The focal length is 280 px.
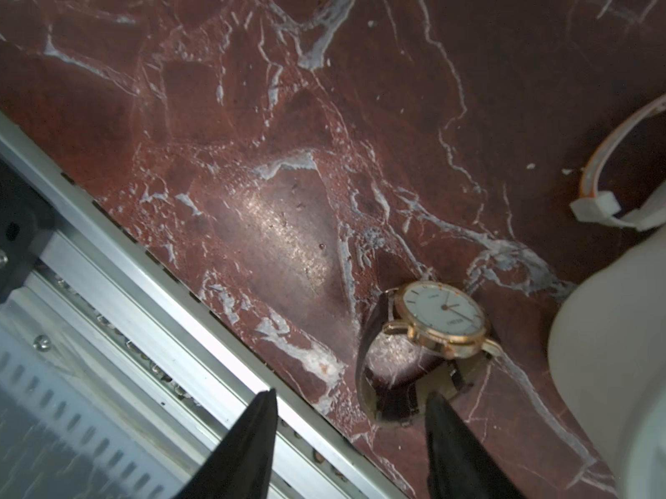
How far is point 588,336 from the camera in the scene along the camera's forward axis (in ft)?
0.328

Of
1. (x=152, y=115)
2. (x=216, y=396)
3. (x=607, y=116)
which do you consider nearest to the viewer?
(x=607, y=116)

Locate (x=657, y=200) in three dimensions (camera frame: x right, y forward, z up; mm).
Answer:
(124, 101, 17)

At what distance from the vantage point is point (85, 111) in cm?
14.8

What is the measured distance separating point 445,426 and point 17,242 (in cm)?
21.8

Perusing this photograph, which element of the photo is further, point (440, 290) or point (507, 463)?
point (507, 463)

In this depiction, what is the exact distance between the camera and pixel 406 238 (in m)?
0.135

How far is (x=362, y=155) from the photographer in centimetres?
13.0

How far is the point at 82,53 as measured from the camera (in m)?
0.142

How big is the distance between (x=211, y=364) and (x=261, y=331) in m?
0.038

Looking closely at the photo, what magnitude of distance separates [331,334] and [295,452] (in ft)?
0.246

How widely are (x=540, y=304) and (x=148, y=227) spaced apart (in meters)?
0.204

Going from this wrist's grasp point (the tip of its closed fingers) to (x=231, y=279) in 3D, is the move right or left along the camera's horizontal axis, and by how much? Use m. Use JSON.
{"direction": "left", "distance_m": 0.060}

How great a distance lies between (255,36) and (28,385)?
236mm

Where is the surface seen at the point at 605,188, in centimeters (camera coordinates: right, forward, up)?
(11.9, 11.6, 2.5)

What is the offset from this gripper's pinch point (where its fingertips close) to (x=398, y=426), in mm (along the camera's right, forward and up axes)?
(29, 50, -36)

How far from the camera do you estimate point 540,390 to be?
139 mm

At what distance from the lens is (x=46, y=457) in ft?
0.638

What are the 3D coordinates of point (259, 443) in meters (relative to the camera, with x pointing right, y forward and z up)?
(-0.020, 0.080, -0.051)

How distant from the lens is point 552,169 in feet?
0.388

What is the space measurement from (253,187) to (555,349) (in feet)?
0.510

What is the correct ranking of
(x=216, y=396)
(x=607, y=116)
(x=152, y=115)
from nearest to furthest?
(x=607, y=116)
(x=152, y=115)
(x=216, y=396)

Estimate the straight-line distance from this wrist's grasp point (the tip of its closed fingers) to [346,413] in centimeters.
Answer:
7.4

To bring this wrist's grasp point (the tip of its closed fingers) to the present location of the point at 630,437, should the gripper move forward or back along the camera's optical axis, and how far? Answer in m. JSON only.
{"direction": "back", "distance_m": 0.023}

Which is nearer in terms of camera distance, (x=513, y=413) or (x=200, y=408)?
(x=513, y=413)

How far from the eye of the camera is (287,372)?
0.161 m
